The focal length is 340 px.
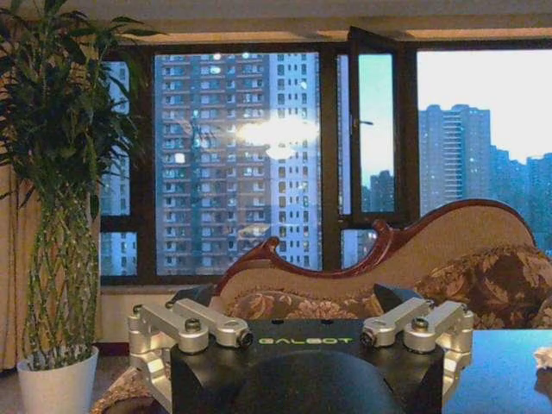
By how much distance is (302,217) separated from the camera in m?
2.472

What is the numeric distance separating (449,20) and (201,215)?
2143 mm

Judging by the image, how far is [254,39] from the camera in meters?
2.375

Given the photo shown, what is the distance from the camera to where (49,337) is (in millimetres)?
1576

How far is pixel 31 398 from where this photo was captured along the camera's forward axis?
1450 mm

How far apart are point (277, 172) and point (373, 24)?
1177 millimetres

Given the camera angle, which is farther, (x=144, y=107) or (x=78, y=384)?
(x=144, y=107)

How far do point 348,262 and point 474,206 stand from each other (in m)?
0.971

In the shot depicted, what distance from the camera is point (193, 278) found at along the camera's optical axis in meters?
2.444

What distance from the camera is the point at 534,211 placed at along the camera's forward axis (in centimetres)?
246.6

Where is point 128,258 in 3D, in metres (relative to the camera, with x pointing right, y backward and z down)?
(-1.067, -2.434, 0.343)

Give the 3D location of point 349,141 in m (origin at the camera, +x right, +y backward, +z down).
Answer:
(0.482, -2.265, -0.464)

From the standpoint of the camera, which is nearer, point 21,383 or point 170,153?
point 21,383

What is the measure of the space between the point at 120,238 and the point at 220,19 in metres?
1.632

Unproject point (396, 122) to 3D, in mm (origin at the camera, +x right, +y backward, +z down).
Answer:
(849, -2422, -627)

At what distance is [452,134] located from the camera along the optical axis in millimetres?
2455

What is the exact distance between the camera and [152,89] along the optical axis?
2419 millimetres

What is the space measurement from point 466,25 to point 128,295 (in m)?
2.966

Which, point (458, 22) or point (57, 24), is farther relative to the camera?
point (458, 22)

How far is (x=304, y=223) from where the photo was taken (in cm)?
247.3

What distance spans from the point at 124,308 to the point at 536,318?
2.336 m
